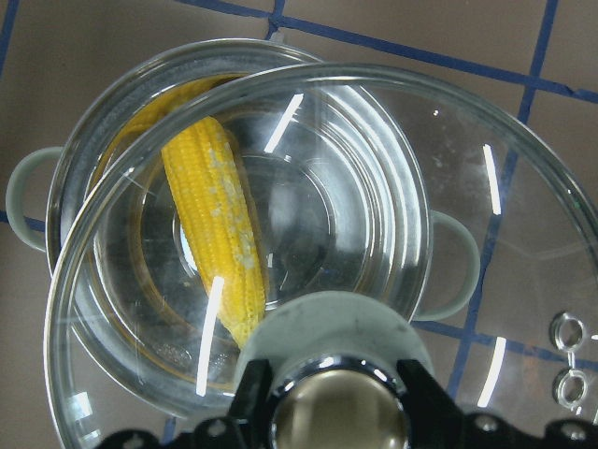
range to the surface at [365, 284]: 29.6 centimetres
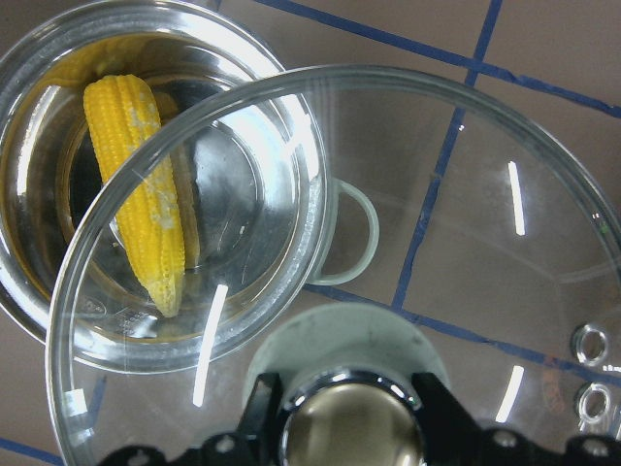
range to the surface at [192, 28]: 28.7 centimetres
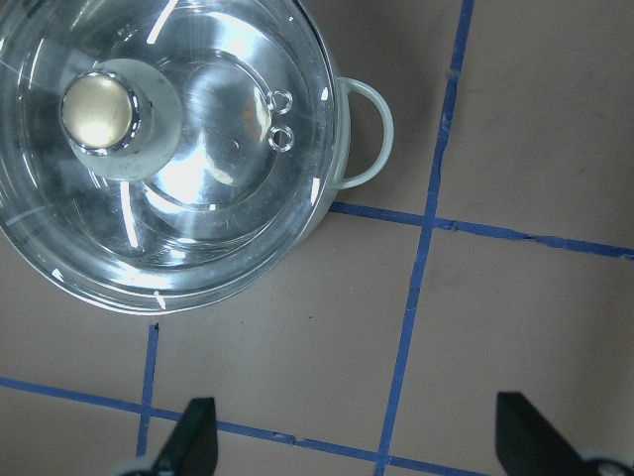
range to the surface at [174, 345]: 46.0 centimetres
